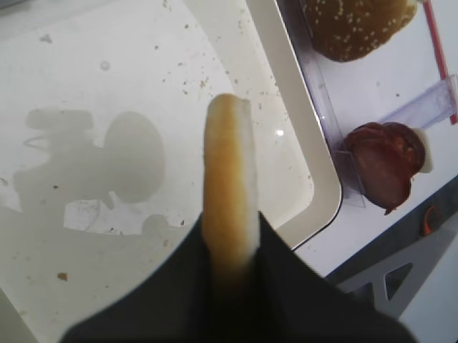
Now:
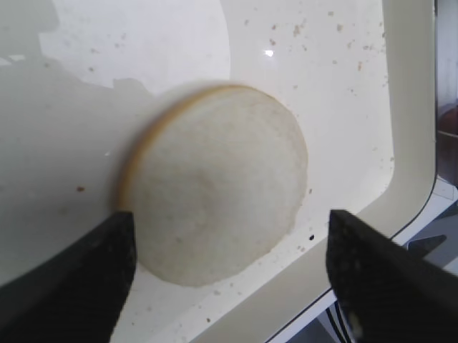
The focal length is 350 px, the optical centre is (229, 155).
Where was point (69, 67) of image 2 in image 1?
[48, 111]
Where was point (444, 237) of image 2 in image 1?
[410, 265]
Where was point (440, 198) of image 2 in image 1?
[377, 215]
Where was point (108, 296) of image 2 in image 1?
on the gripper
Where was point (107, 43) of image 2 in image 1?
[71, 97]
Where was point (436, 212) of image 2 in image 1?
[378, 229]
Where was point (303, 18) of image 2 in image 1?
[206, 77]
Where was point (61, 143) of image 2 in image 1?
[43, 156]
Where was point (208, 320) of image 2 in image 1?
hidden
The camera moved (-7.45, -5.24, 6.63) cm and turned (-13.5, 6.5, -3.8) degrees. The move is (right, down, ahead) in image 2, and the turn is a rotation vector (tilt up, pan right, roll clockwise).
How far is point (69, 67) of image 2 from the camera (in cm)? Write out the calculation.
Match in image 1: (48, 111)
Lens distortion: small
Without the rotation = (48, 111) rotated by (13.5, -6.5, 3.8) degrees = (-14, 1)
Parallax in x = -14 − 69 = -83 px
Pixels from centre = -14 − 229 = -243 px
Depth = (focal length × move right − pixels from centre × move ahead) / parallax = (350 × (-7.45) − (-243) × 6.63) / (-83) = (-2607.5 − (-1611.09)) / (-83) = -996.41 / (-83) = 12.0 cm
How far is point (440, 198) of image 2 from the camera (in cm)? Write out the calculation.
Match in image 1: (377, 215)
Lens distortion: small
Without the rotation = (377, 215) rotated by (13.5, -6.5, 3.8) degrees = (329, 139)
Parallax in x = 329 − 440 = -111 px
Pixels from centre = 329 − 229 = 100 px
Depth = (focal length × move right − pixels from centre × move ahead) / parallax = (350 × (-7.45) − 100 × 6.63) / (-111) = (-2607.5 − 663) / (-111) = -3270.5 / (-111) = 29.5 cm
